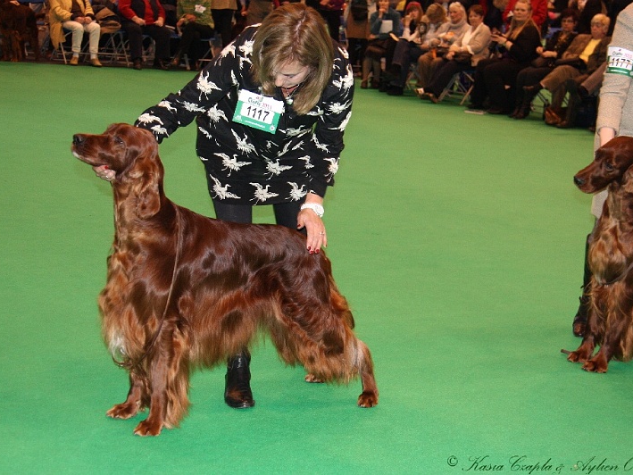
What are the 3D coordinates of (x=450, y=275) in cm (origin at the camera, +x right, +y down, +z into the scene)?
(79, 22, 482)

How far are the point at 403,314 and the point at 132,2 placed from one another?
12.0 m

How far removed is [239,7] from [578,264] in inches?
506

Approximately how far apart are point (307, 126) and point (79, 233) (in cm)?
243

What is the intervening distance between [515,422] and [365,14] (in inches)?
511

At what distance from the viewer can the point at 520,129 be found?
1083 cm

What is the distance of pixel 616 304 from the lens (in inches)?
148

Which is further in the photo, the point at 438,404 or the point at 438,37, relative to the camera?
the point at 438,37

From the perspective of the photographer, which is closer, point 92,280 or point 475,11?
point 92,280

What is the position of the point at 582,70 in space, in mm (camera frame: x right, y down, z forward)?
(3573, -2236, 11006)

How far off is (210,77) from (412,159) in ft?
17.7

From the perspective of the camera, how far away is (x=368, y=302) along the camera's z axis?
14.1 ft

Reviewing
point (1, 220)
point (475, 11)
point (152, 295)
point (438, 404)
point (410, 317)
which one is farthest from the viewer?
point (475, 11)

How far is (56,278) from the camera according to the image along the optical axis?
4318 millimetres

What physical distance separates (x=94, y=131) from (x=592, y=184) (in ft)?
18.9

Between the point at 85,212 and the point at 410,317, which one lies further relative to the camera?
the point at 85,212

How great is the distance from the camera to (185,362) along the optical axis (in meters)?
2.90

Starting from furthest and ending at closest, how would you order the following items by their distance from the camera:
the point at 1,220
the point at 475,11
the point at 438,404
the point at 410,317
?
the point at 475,11 > the point at 1,220 > the point at 410,317 > the point at 438,404

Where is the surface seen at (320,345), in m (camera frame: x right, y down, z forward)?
(0.01, 0.42, 3.13)

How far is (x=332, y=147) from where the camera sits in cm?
329

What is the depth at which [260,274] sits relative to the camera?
119 inches

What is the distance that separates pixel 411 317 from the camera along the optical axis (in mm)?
4158

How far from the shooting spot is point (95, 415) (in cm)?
297
